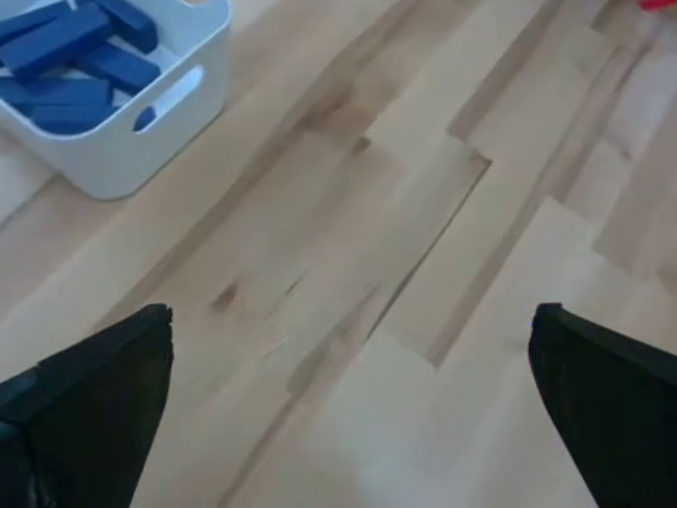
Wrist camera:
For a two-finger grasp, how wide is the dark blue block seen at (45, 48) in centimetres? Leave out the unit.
2.9
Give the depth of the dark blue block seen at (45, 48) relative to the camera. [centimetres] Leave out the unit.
33.4
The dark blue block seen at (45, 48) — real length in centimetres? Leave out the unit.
7.3
